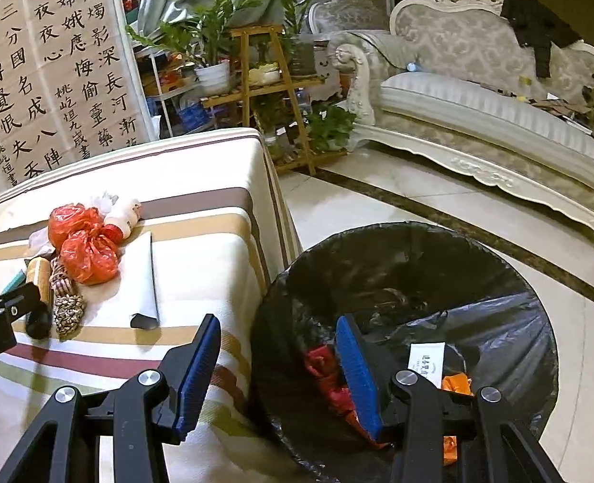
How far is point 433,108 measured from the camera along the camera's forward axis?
1.189 m

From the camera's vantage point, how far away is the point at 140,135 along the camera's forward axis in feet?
3.280

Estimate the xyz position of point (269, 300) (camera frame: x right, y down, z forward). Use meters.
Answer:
(-0.023, 0.050, 0.247)

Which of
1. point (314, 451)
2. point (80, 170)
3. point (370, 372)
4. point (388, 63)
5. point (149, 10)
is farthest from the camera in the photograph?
point (388, 63)

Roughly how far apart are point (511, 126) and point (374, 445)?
4.433ft

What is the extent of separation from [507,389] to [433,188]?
1.324m

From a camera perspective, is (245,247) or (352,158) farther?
(352,158)

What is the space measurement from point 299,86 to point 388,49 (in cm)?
63.3

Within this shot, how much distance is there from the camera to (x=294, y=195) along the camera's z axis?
4.480ft

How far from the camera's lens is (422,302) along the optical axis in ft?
1.097

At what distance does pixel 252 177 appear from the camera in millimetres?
274

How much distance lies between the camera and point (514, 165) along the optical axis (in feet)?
3.552

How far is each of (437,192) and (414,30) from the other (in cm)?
119.5

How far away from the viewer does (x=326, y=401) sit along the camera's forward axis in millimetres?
229

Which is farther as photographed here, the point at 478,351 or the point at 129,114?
the point at 129,114

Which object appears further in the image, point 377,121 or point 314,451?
point 377,121

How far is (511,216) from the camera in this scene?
1146 mm

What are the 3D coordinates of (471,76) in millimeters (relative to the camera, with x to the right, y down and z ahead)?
(1096, -1022, 1387)

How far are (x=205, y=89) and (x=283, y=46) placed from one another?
1.259 ft

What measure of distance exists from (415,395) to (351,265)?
0.840 feet

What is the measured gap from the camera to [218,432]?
0.364ft

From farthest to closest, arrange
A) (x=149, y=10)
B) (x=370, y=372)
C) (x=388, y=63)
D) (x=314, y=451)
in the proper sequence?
(x=388, y=63)
(x=149, y=10)
(x=314, y=451)
(x=370, y=372)

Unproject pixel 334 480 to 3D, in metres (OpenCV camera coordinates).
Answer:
(0.025, 0.143, 0.133)
